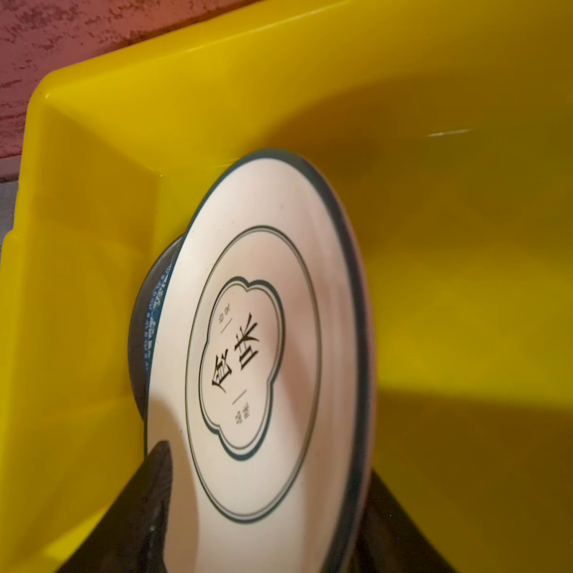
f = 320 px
| the dark grey-green plate located at column 142, row 318 fingertip range | 138 mm. |
